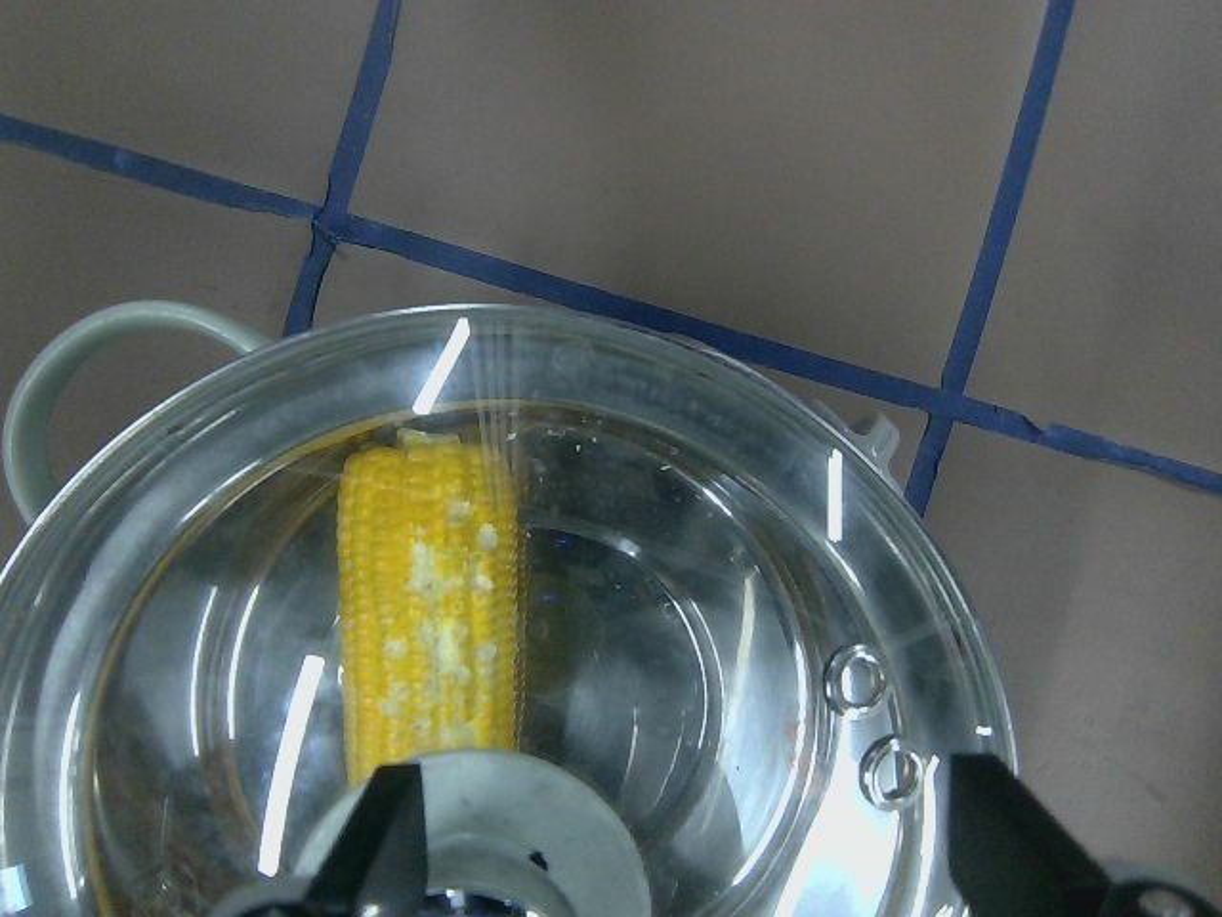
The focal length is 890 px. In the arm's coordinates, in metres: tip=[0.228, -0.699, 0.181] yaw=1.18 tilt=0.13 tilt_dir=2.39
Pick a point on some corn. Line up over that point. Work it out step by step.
Corn: at (426, 501)
Going straight down, the gripper lands at: (634, 633)
Gap right in the picture ≈ -0.056 m
Gap up in the picture ≈ 0.048 m
Picture right, in the arm's axes = (cos(yaw), sin(yaw)) = (cos(1.18), sin(1.18)) = (0.381, 0.925)
Picture up, in the arm's axes = (-sin(yaw), cos(yaw)) = (-0.925, 0.381)
Move = gap right · picture right + gap up · picture up = -0.056 · (0.381, 0.925) + 0.048 · (-0.925, 0.381) = (-0.066, -0.034) m
New position = tip + move = (0.228, -0.699) + (-0.066, -0.034) = (0.162, -0.733) m
Length of the move = √((-0.066)² + (-0.034)²) = 0.074 m
Already lined up (within 0.02 m)? 0.074 ≥ 0.02, so no
